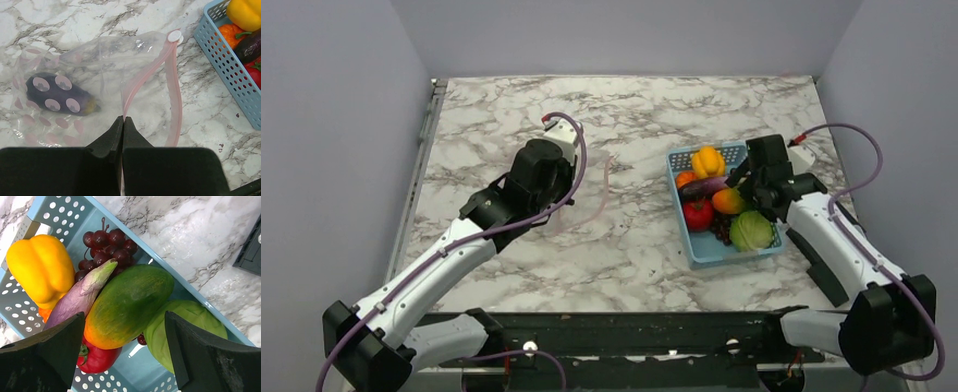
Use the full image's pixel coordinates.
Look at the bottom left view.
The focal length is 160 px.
<question>Planning a pinch grasp: is the green-and-orange toy mango located at 130,298 narrower than the 2.6 centimeters finger gap?
(A) Yes (B) No</question>
<answer>B</answer>
<question>Which is the more faraway one, the red toy tomato located at 96,359 or the yellow toy pepper located at 40,269?
(A) the yellow toy pepper (B) the red toy tomato</question>
<answer>B</answer>
<question>In the real world, how long is the green-and-orange toy mango located at 130,298?
(A) 11 centimeters (B) 22 centimeters (C) 46 centimeters</question>
<answer>A</answer>
<question>Can you tell how far the green-and-orange toy mango located at 130,298 is from the camera?
(A) 4 centimeters (B) 10 centimeters (C) 14 centimeters (D) 6 centimeters</question>
<answer>C</answer>
